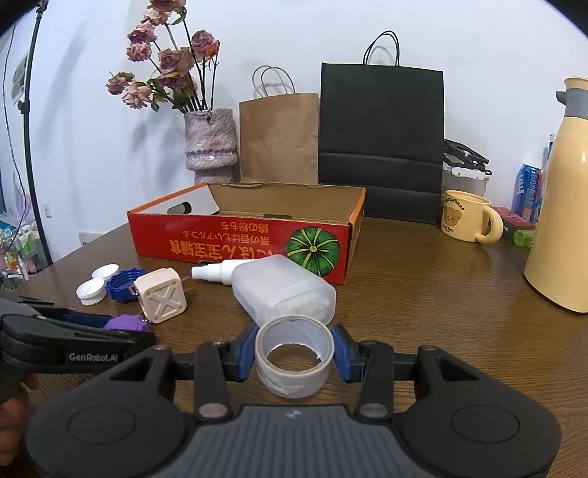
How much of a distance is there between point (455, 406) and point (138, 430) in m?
0.072

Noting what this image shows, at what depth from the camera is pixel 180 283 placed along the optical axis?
24.6 centimetres

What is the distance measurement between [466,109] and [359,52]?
290 mm

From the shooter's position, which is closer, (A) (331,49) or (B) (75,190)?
(A) (331,49)

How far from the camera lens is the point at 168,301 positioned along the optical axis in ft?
0.789

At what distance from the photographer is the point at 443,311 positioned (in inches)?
9.98

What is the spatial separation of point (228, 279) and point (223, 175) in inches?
16.93

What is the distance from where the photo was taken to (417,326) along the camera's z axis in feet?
0.772

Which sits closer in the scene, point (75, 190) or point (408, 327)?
point (408, 327)

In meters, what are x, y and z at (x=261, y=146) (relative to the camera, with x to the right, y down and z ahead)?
(-0.082, -0.283, 0.604)

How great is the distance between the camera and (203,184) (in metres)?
0.535

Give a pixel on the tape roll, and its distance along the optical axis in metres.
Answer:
[293, 359], 0.206 metres

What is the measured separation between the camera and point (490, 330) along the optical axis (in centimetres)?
21.8

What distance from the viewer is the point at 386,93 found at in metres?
0.441

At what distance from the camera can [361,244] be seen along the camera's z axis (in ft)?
1.363

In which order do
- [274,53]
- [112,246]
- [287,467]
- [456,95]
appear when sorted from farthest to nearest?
[274,53], [456,95], [112,246], [287,467]

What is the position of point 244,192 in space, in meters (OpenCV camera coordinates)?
(-0.103, -0.147, 0.535)

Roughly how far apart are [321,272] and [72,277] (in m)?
0.378
